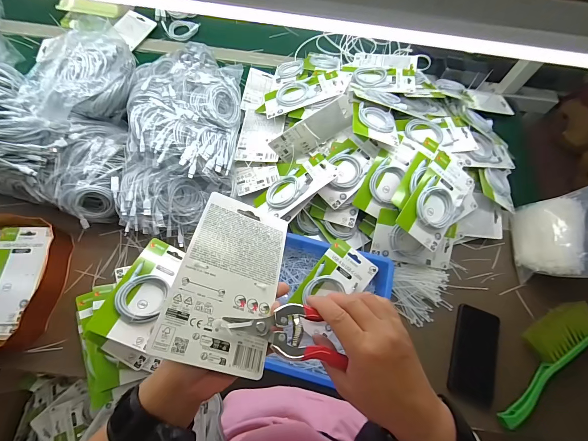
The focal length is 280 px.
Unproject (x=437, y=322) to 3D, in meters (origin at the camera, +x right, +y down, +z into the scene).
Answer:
(0.291, 0.206, 0.568)

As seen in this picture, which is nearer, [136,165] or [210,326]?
[210,326]

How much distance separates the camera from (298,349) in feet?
0.834

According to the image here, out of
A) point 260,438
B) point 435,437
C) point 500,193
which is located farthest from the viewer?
point 500,193

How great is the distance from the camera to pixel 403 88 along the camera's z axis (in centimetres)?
66.7

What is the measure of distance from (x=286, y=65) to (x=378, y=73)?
10.90 inches

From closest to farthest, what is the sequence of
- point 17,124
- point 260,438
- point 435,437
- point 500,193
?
point 435,437 < point 260,438 < point 17,124 < point 500,193

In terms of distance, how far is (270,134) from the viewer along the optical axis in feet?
2.167

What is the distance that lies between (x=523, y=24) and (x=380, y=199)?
1.126ft

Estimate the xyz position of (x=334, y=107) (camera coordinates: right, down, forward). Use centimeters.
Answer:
(8.1, -22.7, 56.0)

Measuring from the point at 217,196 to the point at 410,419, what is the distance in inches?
11.22

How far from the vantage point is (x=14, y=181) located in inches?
22.05

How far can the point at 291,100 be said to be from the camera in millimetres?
638

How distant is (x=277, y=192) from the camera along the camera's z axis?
1.940 feet

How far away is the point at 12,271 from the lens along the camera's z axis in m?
0.523

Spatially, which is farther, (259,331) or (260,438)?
(260,438)

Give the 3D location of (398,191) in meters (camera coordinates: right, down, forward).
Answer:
(0.211, -0.059, 0.568)

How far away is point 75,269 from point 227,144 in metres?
0.413

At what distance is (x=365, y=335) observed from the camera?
0.242 metres

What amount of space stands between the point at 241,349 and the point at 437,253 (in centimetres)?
49.1

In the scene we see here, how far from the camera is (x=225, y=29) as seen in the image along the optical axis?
90.4 centimetres

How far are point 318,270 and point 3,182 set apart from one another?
66.7 centimetres

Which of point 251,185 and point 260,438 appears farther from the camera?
point 251,185
